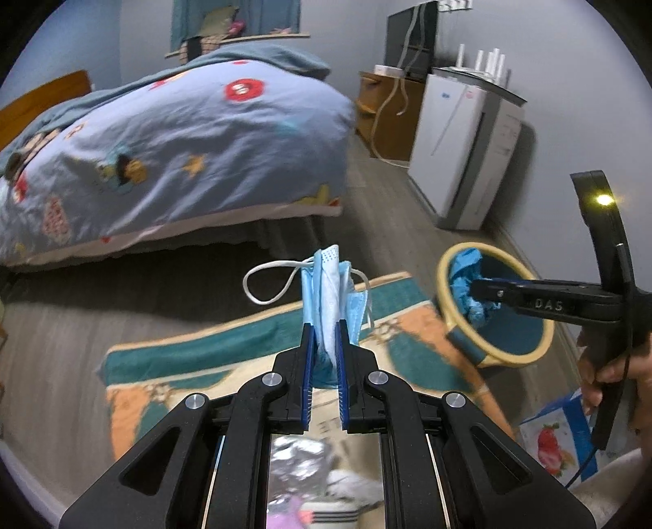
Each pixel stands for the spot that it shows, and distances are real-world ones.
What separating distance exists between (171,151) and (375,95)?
116.7cm

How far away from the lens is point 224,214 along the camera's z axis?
1.384 feet

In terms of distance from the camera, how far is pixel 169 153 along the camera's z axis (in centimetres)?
37.0

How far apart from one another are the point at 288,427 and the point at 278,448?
0.197 metres

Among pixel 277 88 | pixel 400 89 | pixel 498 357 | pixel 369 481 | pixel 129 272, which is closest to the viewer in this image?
pixel 369 481

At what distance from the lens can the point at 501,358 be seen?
0.884ft

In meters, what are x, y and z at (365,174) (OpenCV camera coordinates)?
(0.193, -0.470, 1.173)

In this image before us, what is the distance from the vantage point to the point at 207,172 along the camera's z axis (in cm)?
38.5

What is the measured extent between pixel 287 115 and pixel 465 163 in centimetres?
64.4

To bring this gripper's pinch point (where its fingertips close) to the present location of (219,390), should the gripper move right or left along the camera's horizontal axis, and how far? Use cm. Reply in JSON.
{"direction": "left", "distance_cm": 13.2}

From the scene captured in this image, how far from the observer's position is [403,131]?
118.3cm

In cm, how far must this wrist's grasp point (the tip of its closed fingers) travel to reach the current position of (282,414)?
6.8

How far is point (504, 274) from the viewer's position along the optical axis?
432mm

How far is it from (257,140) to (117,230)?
0.394 m

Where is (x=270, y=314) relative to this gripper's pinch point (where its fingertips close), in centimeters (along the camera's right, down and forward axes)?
(-7.7, 2.8, 20.9)

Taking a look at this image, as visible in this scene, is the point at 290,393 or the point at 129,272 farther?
the point at 129,272

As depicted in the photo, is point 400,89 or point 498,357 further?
point 400,89

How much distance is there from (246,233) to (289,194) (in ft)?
0.567

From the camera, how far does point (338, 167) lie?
397 mm

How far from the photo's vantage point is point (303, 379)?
0.079 meters

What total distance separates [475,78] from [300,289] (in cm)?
85.5

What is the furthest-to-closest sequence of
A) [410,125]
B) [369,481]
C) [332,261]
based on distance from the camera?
[410,125]
[369,481]
[332,261]

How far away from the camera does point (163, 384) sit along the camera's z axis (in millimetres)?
253

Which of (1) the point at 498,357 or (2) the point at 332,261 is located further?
(1) the point at 498,357

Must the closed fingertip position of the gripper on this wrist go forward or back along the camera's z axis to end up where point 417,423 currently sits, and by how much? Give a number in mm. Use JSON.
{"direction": "back", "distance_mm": 77}

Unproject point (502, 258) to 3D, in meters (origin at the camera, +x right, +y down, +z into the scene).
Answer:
(0.362, -0.021, 0.424)

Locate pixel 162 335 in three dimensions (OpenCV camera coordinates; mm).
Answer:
(-424, 172, 533)
